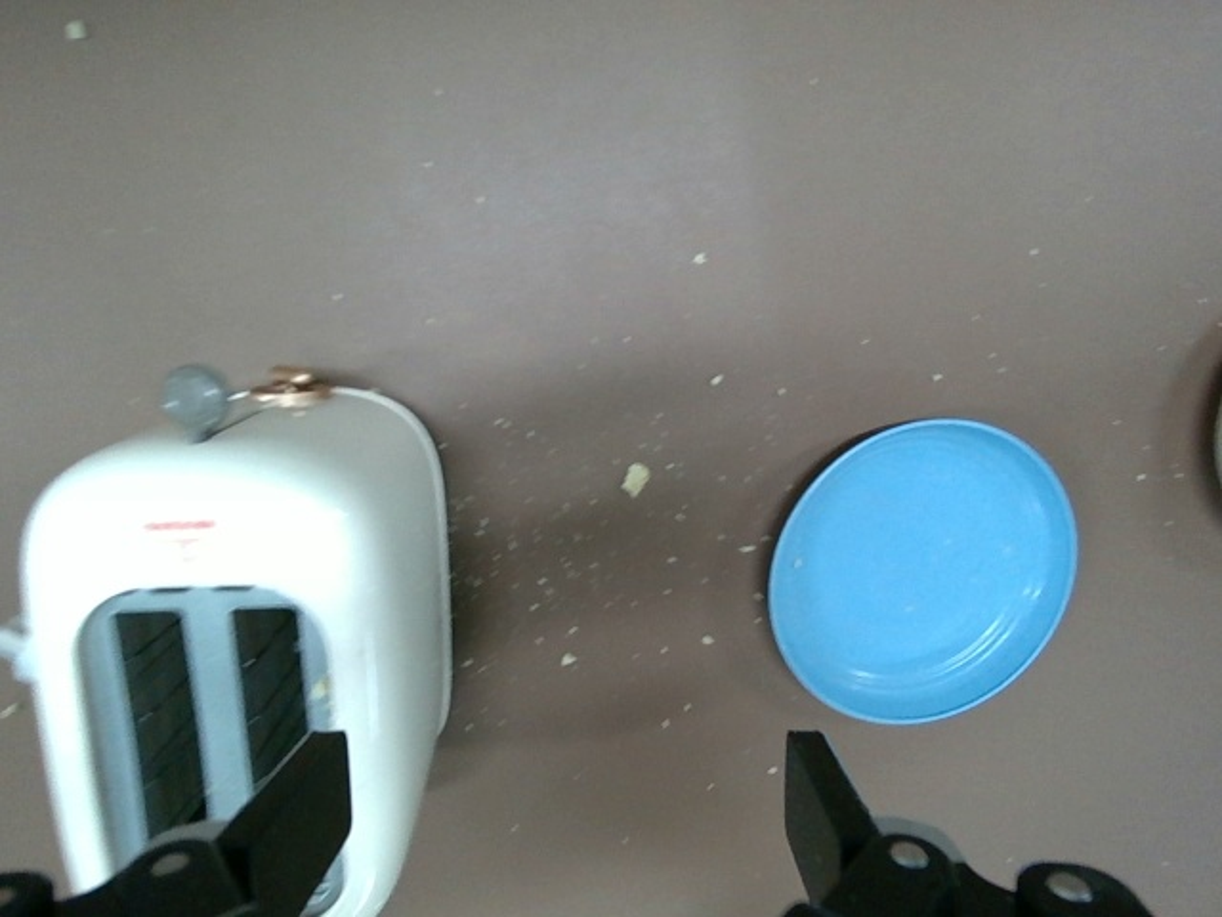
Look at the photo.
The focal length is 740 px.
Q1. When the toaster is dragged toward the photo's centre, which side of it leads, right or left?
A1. right

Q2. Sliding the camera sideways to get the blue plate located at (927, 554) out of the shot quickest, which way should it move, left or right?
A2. left

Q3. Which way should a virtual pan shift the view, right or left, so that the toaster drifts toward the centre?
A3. left

